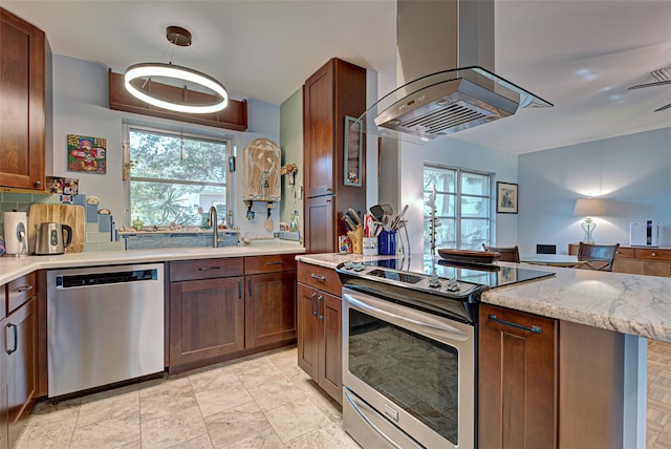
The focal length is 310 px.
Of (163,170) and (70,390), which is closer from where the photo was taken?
(70,390)

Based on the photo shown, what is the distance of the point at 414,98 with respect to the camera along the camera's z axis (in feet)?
5.10

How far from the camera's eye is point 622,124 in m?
4.25

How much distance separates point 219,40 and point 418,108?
1.68m

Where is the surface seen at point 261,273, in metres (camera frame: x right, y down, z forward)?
(-0.64, 0.42, 2.67)

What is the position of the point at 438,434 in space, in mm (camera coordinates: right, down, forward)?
(401, 816, 1191)

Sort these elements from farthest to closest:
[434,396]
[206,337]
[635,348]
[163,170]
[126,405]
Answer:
[163,170] → [206,337] → [126,405] → [434,396] → [635,348]

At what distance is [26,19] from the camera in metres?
2.07

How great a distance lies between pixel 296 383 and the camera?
224 centimetres

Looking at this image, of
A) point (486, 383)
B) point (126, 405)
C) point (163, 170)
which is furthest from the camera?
point (163, 170)

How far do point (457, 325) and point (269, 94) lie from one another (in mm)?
2996

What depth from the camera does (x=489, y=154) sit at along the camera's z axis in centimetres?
555

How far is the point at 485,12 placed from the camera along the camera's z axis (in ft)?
5.11

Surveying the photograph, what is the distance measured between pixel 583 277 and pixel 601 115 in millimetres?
3785

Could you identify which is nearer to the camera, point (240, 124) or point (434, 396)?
point (434, 396)

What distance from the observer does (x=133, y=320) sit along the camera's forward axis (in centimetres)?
215

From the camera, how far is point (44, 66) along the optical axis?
224cm

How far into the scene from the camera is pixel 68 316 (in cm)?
196

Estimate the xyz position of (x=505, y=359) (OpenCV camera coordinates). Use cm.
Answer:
(55, 44, 100)

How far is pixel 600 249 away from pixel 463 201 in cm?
222

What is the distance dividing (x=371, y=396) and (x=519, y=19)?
256 cm

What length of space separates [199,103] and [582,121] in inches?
187

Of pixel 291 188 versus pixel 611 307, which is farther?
pixel 291 188
